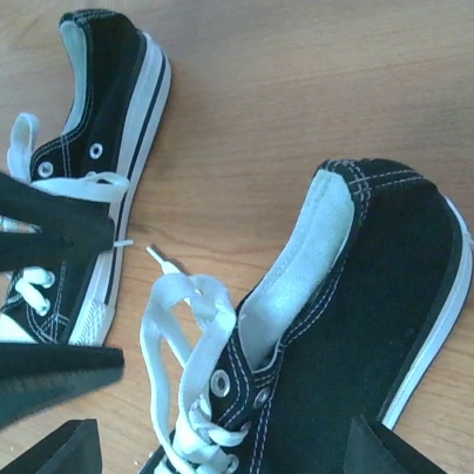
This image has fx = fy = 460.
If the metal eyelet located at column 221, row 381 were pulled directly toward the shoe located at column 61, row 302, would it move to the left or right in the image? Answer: left
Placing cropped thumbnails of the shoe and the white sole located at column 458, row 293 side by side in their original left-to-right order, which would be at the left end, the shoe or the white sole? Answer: the shoe
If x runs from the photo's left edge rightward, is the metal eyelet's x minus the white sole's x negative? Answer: yes
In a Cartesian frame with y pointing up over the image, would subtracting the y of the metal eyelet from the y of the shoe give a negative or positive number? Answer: positive
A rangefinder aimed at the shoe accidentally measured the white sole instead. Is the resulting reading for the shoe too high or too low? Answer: too low
